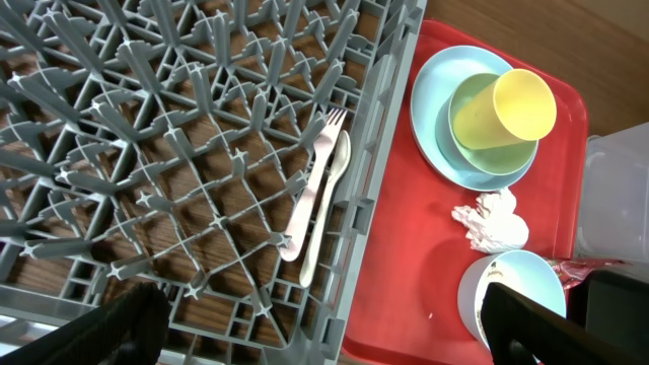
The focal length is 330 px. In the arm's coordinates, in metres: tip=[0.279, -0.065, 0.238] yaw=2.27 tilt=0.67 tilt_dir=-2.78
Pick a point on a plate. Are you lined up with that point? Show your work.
Plate: at (426, 96)
Spot straight below the gripper: (261, 256)
Error right in the picture ≈ 0.187 m
Error up in the picture ≈ 0.186 m
Picture right, in the arm's axes = (cos(yaw), sin(yaw)) = (cos(2.27), sin(2.27)) = (-0.644, 0.765)
Picture up, in the arm's axes = (-sin(yaw), cos(yaw)) = (-0.765, -0.644)
Move = error right × picture right + error up × picture up = 0.187 × (-0.644, 0.765) + 0.186 × (-0.765, -0.644) = (-0.263, 0.023) m
Target = tip + move = (0.279, -0.065) + (-0.263, 0.023) = (0.016, -0.042) m
Distance to move = √((-0.263)² + 0.023²) = 0.264 m
Lined up (within 0.02 m)? 0.264 ≥ 0.02, so no
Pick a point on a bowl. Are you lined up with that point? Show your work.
Bowl: at (491, 153)
Spot straight below the gripper: (261, 256)
Error right in the picture ≈ 0.262 m
Error up in the picture ≈ 0.118 m
Picture right, in the arm's axes = (cos(yaw), sin(yaw)) = (cos(2.27), sin(2.27)) = (-0.644, 0.765)
Picture up, in the arm's axes = (-sin(yaw), cos(yaw)) = (-0.765, -0.644)
Move = error right × picture right + error up × picture up = 0.262 × (-0.644, 0.765) + 0.118 × (-0.765, -0.644) = (-0.259, 0.124) m
Target = tip + move = (0.279, -0.065) + (-0.259, 0.124) = (0.020, 0.059) m
Distance to move = √((-0.259)² + 0.124²) = 0.287 m
Lined up (within 0.02 m)? 0.287 ≥ 0.02, so no
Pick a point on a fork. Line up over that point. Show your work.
Fork: at (308, 193)
Spot straight below the gripper: (261, 256)
Error right in the picture ≈ 0.040 m
Error up in the picture ≈ 0.060 m
Picture right, in the arm's axes = (cos(yaw), sin(yaw)) = (cos(2.27), sin(2.27)) = (-0.644, 0.765)
Picture up, in the arm's axes = (-sin(yaw), cos(yaw)) = (-0.765, -0.644)
Move = error right × picture right + error up × picture up = 0.040 × (-0.644, 0.765) + 0.060 × (-0.765, -0.644) = (-0.072, -0.008) m
Target = tip + move = (0.279, -0.065) + (-0.072, -0.008) = (0.207, -0.073) m
Distance to move = √((-0.072)² + (-0.008)²) = 0.072 m
Lined up already (within 0.02 m)? 0.072 ≥ 0.02, so no
